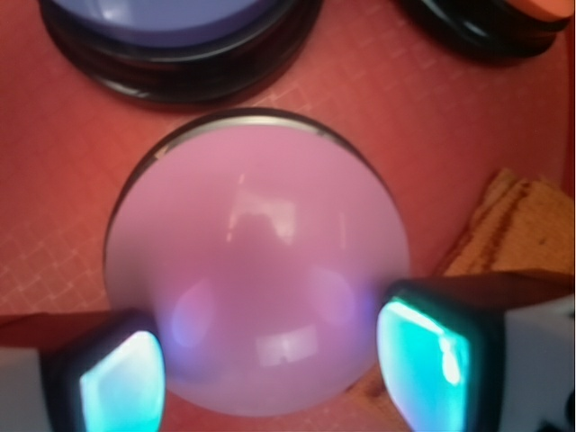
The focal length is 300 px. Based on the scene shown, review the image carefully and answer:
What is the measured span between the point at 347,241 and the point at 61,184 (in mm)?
89

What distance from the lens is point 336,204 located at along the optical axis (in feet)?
0.218

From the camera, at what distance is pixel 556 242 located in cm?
9.3

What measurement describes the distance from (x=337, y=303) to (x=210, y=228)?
3.4 cm

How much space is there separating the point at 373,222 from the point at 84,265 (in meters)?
0.090

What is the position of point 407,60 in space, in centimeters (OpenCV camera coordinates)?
(4.5, -5.4, 9.7)

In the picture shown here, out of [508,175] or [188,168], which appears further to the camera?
[508,175]

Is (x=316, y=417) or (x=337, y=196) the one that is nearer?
(x=337, y=196)

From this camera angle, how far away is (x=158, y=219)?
0.062m

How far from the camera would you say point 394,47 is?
96mm

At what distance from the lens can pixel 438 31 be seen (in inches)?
3.52

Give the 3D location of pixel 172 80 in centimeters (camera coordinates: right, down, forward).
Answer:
(-2.7, -3.7, 7.8)

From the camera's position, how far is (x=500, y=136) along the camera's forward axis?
103mm

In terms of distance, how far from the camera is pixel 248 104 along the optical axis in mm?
93

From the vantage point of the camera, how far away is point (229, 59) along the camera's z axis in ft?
0.243

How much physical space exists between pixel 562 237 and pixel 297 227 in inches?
3.88

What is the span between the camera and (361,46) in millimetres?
95

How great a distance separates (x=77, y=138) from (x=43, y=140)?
11 mm

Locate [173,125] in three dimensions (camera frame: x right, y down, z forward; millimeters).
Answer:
(-32, -30, 93)

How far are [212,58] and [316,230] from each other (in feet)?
0.162

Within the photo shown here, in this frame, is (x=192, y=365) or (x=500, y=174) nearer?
(x=192, y=365)
